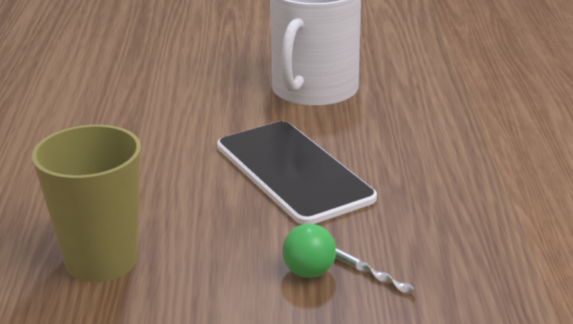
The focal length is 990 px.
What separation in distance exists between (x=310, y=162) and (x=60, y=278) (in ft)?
0.80

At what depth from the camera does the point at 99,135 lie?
744mm

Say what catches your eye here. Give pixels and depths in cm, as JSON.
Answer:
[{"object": "ball", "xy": [308, 251], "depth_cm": 71.3}, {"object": "mug", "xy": [315, 47], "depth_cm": 95.0}, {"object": "phone", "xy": [296, 173], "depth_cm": 85.3}]

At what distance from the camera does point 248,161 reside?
0.87 meters

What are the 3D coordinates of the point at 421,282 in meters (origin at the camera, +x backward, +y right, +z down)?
(-0.731, 0.100, 0.089)

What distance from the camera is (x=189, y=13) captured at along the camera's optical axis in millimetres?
1195

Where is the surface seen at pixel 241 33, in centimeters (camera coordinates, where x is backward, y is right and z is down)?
(-114.2, -5.2, -14.8)

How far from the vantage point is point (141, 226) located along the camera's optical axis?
80.0cm

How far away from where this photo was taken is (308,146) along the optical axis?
894 millimetres

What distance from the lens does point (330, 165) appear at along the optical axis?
0.86 meters

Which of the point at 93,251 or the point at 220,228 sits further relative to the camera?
the point at 220,228

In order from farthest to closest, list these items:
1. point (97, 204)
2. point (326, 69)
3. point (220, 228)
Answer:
point (326, 69)
point (220, 228)
point (97, 204)

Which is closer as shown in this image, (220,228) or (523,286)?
(523,286)

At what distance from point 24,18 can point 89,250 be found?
0.56 metres

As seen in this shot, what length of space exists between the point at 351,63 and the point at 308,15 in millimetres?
74

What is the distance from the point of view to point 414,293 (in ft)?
2.35

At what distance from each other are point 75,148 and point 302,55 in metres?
0.29

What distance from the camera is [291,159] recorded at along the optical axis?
34.38 inches
